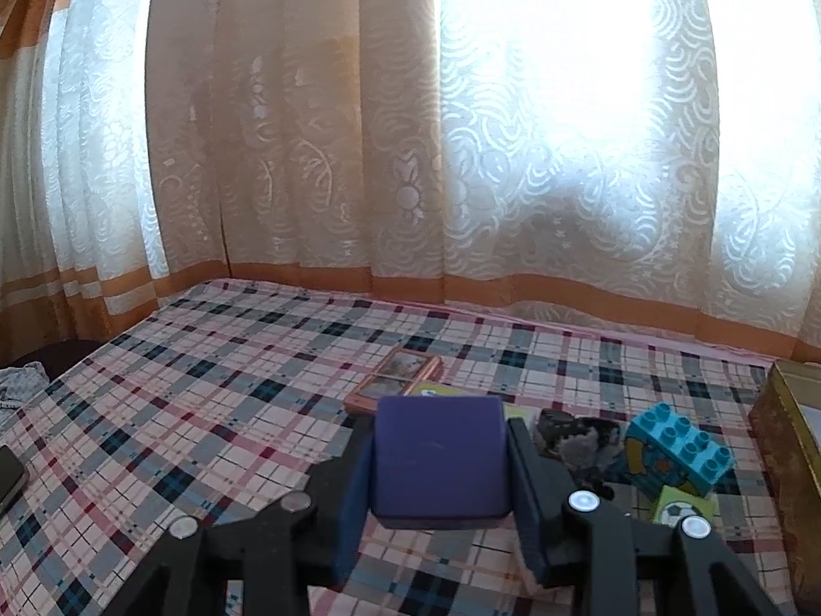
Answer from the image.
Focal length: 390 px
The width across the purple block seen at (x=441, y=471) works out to 3.7 cm.
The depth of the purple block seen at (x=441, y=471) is 10.0 cm.
